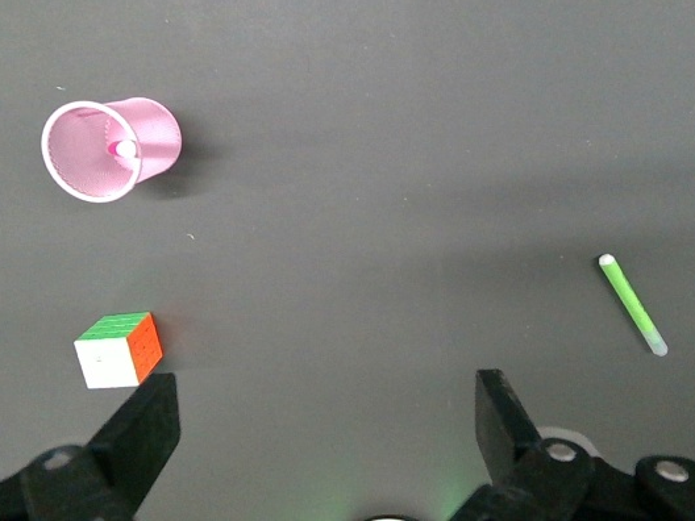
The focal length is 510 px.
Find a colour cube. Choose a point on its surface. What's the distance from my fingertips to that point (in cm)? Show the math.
Where the fingertips would meet: pixel (328, 403), depth ≈ 16.4 cm
Colour cube: pixel (117, 349), depth ≈ 54.0 cm
Forward = object depth - fingertip depth = 54.0 - 16.4 = 37.6 cm
Right of the fingertips ≈ -24.9 cm
Down from the fingertips ≈ 8.5 cm
Total distance = √(forward² + right² + down²) = √(37.6² + (-24.9)² + 8.5²) = 45.9 cm
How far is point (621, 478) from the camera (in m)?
0.104
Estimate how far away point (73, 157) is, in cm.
46.7
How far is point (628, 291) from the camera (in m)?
0.527
